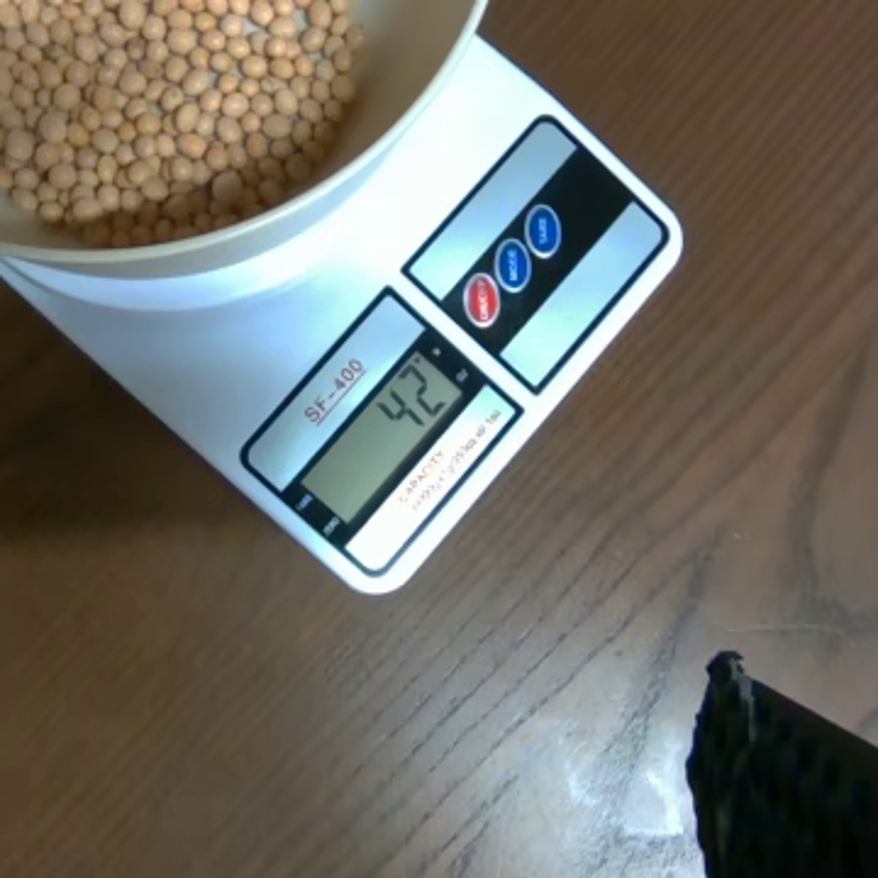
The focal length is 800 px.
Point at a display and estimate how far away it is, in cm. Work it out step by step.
Position in the image: (413, 403)
Opposite edges: (323, 501), (440, 373)
Apparent size = sqrt((440 - 323)^2 + (501 - 373)^2) = 173 px
Actual size ≈ 5.2 cm
Distance = focal length * actual size / apparent size = 800 * 5.2 / 173 = 24.0 cm
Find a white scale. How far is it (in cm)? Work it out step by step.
Position in the image: (359, 389)
Opposite edges: (181, 434), (510, 64)
Apparent size = sqrt((510 - 181)^2 + (434 - 64)^2) = 495 px
Actual size ≈ 15.3 cm
Distance = focal length * actual size / apparent size = 800 * 15.3 / 495 = 24.7 cm
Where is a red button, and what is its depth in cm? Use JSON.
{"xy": [479, 289], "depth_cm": 24.2}
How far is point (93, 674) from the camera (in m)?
0.246
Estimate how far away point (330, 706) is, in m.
0.245
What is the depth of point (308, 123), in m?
0.220
